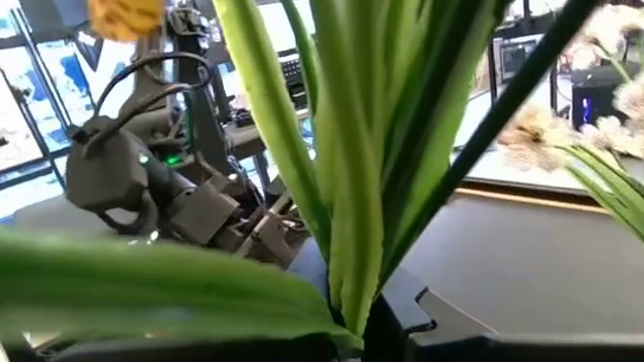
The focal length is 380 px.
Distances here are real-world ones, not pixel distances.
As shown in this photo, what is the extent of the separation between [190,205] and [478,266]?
15.61 inches

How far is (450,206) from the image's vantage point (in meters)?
0.724

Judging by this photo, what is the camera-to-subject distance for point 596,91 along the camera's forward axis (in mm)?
2675

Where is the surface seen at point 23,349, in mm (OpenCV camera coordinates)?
(-385, 217, 478)

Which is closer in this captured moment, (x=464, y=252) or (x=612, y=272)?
(x=612, y=272)

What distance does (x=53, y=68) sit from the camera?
270.4cm

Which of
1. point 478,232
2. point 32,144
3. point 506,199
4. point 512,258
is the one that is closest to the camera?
point 512,258

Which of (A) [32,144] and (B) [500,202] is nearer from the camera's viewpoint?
(B) [500,202]

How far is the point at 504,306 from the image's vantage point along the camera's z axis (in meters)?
0.450

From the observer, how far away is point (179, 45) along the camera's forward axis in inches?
18.07

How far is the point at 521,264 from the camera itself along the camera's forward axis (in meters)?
0.518

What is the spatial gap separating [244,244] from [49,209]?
3.551 ft

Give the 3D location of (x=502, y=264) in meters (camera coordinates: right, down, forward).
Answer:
(0.247, 0.114, 0.527)

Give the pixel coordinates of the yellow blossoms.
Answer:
(124, 0)

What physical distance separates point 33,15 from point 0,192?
4.026 ft

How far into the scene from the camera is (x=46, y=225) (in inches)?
38.36

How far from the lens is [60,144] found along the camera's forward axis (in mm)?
2735

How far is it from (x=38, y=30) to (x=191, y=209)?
10.306 feet
